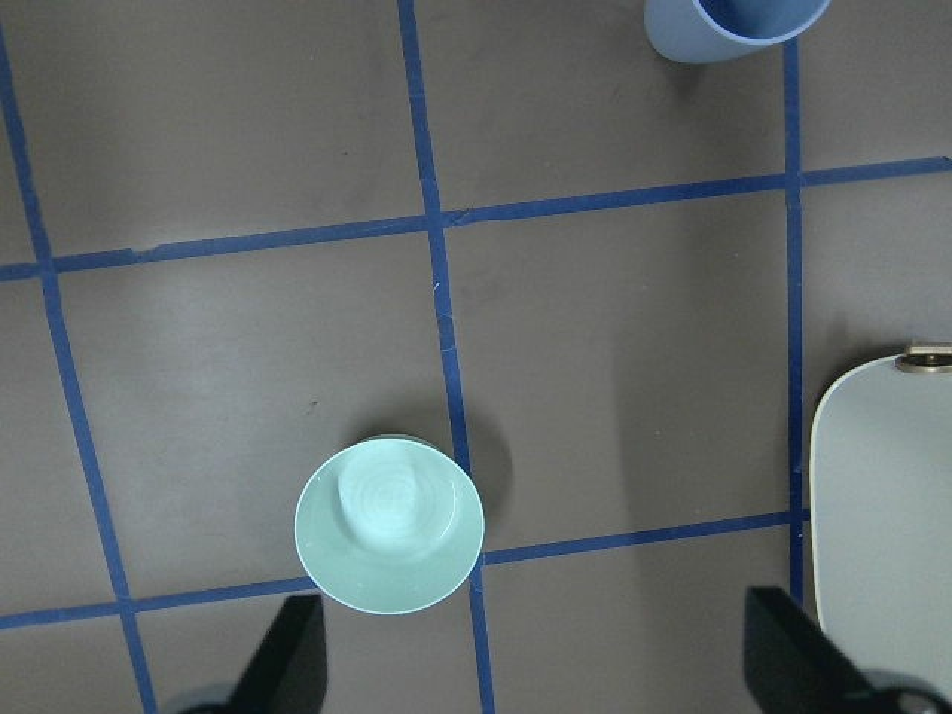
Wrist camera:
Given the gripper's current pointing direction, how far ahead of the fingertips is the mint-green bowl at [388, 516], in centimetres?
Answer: The axial distance from the jaws to the mint-green bowl at [388, 516] is 30.8 cm.
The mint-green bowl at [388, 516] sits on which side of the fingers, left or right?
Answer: To bring the tool in line with the mint-green bowl at [388, 516], nudge it left.
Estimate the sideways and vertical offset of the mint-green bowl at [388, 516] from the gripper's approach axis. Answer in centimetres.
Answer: To center the mint-green bowl at [388, 516] on the tool axis, the gripper moves 7.6 cm to the left and 8.1 cm down.
